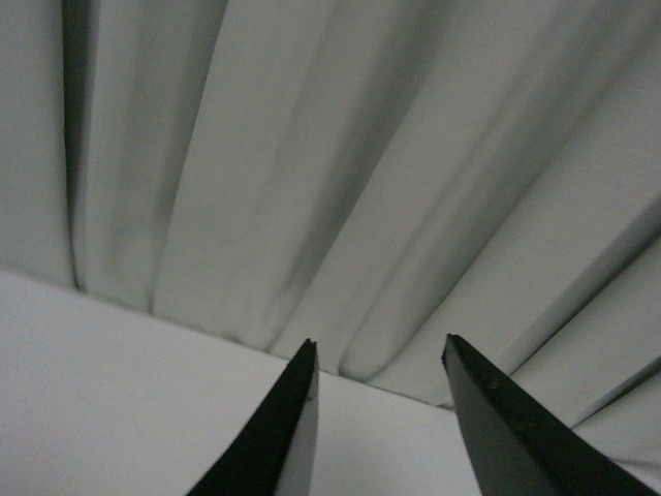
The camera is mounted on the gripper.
The z-distance from the camera to point (131, 335) is 39.3 centimeters.
The range from the camera to point (296, 273) is 41.2 centimeters.
Relative to the camera, point (60, 304) sits at a depth of 37.9 centimeters.
The camera's distance to point (485, 319) comes out to 38.3 centimeters.
Point (89, 122) is more remote from the camera than point (255, 39) by 6.1 centimeters.
From the viewpoint of this photo, point (259, 337) is 45.9 centimeters away.
The distance from point (296, 273) to point (89, 122) is 22.1 centimeters.
Point (255, 39) and point (131, 335) are 28.9 centimeters apart.
